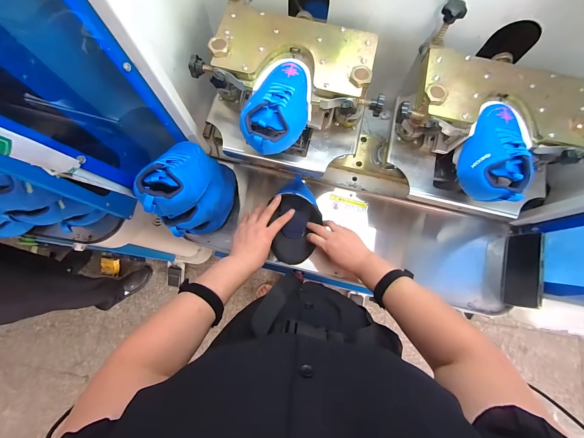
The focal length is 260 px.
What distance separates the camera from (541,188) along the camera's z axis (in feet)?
1.647

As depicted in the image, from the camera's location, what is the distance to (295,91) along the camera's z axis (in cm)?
43.1

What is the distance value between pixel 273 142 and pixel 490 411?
1.322ft

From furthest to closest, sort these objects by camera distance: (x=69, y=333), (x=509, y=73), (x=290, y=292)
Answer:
(x=69, y=333)
(x=509, y=73)
(x=290, y=292)

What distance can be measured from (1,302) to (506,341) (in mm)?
2101

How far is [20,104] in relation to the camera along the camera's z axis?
2.181ft

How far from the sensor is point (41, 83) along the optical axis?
0.387 metres

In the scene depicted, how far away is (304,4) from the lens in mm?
751

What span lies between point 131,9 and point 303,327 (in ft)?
1.551

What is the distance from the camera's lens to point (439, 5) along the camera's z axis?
0.437 meters

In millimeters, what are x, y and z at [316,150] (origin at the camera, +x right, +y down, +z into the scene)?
(50, -139, 516)

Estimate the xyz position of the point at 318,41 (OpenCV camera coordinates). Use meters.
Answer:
(0.048, -0.318, 0.458)

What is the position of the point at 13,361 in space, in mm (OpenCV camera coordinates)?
(-1405, 717, 1289)

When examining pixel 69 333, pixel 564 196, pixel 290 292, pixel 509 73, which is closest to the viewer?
pixel 290 292

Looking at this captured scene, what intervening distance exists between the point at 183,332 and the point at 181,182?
0.228 m

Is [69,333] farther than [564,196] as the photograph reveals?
Yes

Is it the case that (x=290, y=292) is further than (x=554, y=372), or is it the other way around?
(x=554, y=372)

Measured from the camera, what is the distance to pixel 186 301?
1.231 ft

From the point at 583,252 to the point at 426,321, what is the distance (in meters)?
0.411

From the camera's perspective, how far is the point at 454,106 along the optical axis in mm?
437

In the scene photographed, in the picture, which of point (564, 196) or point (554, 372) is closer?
point (564, 196)

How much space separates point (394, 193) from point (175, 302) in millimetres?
543

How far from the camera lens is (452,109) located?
0.435 meters
